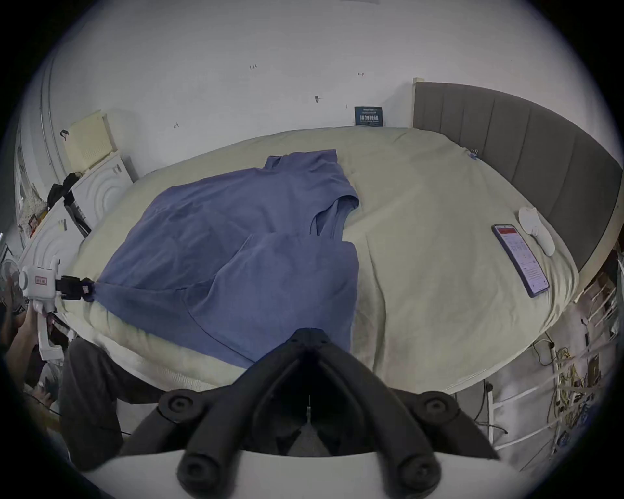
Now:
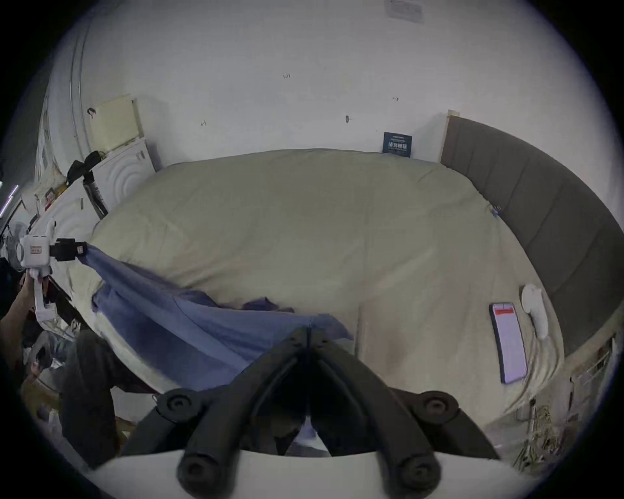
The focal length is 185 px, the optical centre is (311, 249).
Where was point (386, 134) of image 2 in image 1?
[357, 109]
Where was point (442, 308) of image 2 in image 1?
[447, 229]
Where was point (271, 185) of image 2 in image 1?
[251, 162]
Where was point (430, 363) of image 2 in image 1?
[454, 279]
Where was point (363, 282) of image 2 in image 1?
[362, 215]
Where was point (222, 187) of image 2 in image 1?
[202, 174]
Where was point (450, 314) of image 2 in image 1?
[457, 234]
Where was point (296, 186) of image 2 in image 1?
hidden
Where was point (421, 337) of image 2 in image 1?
[436, 255]
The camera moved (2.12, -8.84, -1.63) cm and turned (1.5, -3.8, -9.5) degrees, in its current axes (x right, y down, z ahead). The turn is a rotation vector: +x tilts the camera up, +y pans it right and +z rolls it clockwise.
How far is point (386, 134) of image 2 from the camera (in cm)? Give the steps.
Same point in image 1: (357, 109)
Lens distortion: too large to triangulate
Depth ≈ 89.2 cm
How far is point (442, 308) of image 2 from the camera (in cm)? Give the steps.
Same point in image 1: (447, 229)
Lens distortion: too large to triangulate
Depth ≈ 25.4 cm
